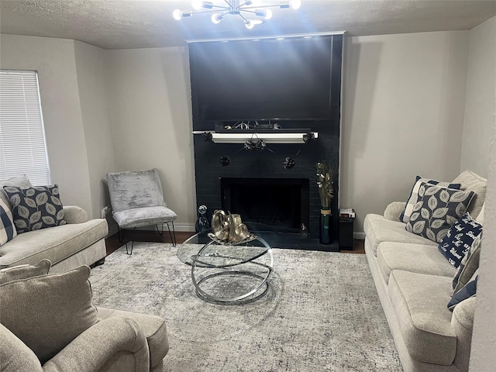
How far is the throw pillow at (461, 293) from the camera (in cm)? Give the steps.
Edges: (477, 276), (447, 307)
Actual size ≈ 22.1 cm
Size in the image = √((477 - 447)² + (307 - 276)²) = 43 px
Focal length ≈ 380 px
Depth = focal length · actual size / size in the image = 380 · 22.1 / 43 = 195.3 cm
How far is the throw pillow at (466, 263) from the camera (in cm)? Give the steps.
Edges: (482, 232), (453, 293)
Actual size ≈ 36.5 cm
Size in the image = √((482 - 453)² + (293 - 232)²) = 68 px
Depth = focal length · actual size / size in the image = 380 · 36.5 / 68 = 204.0 cm
